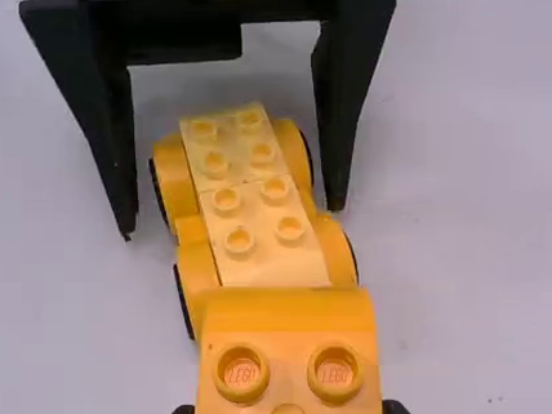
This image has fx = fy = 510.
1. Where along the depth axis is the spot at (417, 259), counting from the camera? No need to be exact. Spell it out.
Twenty centimetres
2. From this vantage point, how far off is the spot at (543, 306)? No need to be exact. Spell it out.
Nineteen centimetres
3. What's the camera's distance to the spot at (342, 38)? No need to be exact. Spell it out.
Seventeen centimetres
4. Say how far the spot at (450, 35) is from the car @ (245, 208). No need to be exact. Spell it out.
Nineteen centimetres
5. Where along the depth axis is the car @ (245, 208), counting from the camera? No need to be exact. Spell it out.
Sixteen centimetres
